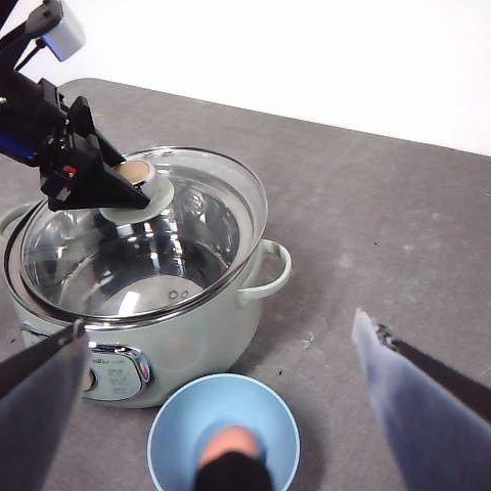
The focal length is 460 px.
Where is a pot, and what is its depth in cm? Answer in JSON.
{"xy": [146, 268], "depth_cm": 53.3}
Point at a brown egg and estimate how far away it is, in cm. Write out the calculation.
Position in the image: (232, 439)
Edges: (205, 448), (255, 440)
Size in the image = sqrt((255 - 205)**2 + (448 - 440)**2) = 51 px
Actual size ~ 4.3 cm
Distance from the camera = focal length * actual size / size in the image = 460 * 4.3 / 51 = 38.8 cm
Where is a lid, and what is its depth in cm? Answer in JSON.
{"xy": [89, 265], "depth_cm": 49.7}
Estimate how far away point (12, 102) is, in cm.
33.1
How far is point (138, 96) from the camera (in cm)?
98.3
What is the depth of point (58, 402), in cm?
11.0
